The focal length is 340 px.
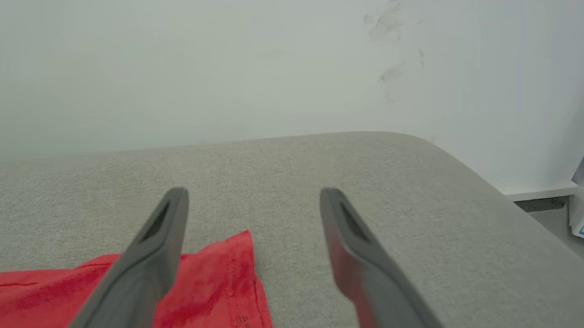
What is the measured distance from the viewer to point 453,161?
1.335 ft

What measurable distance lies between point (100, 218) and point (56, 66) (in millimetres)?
372

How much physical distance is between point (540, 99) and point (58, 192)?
2.831 feet

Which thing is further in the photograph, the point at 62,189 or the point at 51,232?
the point at 62,189

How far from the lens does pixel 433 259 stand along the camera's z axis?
255 mm

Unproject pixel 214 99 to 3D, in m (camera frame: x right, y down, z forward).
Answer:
(-0.136, -0.115, 0.583)

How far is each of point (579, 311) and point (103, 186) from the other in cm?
39.6

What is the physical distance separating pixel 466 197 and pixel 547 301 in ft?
0.390

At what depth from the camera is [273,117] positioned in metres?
0.626

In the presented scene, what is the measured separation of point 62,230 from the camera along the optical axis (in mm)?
252

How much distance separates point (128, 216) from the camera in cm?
27.3

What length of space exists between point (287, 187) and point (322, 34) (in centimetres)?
34.3

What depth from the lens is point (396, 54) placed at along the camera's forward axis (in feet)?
2.027

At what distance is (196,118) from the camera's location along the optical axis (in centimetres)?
59.1

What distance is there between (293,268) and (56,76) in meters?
0.517

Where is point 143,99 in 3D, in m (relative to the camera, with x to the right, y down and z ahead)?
(-0.255, -0.112, 0.554)

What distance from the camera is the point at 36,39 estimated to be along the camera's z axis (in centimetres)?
47.1

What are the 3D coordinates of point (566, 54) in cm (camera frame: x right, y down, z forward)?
(51.8, -20.8, 69.1)

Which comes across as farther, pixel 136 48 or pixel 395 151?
pixel 136 48

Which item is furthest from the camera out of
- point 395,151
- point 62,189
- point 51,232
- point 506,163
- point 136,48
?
point 506,163

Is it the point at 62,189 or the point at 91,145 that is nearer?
the point at 62,189

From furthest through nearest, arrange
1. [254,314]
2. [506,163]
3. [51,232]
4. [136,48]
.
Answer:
[506,163]
[136,48]
[51,232]
[254,314]

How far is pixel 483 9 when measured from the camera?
2.002 feet
